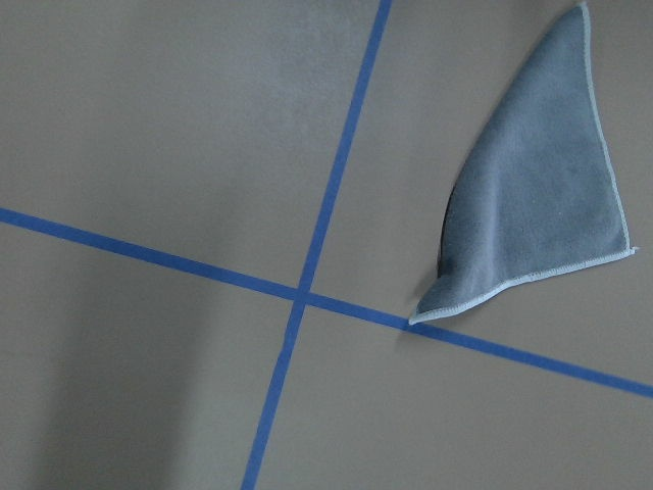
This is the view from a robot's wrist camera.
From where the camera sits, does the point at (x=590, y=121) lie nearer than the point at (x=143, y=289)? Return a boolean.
false

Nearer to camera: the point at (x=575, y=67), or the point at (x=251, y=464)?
the point at (x=251, y=464)

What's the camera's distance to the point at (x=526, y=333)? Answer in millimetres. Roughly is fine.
402 millimeters

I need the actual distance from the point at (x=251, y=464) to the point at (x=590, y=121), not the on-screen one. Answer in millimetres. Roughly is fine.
411 millimeters

